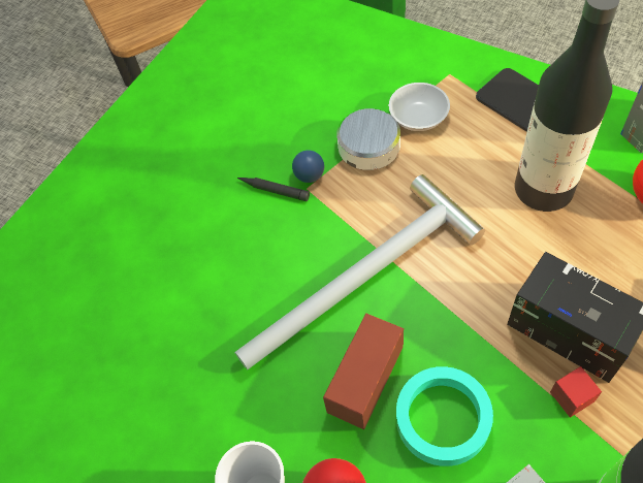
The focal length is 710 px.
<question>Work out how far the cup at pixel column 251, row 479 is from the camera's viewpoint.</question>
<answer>Maybe 0.756 m.</answer>
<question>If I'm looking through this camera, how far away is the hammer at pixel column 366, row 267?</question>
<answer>Close to 0.854 m.</answer>
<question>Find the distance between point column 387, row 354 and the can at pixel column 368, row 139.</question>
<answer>0.311 m or so.</answer>
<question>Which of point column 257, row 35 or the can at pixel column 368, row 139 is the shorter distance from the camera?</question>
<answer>The closer one is the can at pixel column 368, row 139.</answer>
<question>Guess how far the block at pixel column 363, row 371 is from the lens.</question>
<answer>It's about 0.757 m away.</answer>
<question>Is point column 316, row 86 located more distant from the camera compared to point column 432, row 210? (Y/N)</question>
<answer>Y.</answer>
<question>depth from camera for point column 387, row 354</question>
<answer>Roughly 0.764 m from the viewpoint.</answer>
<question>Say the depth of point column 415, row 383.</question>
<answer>Looks like 0.775 m.</answer>
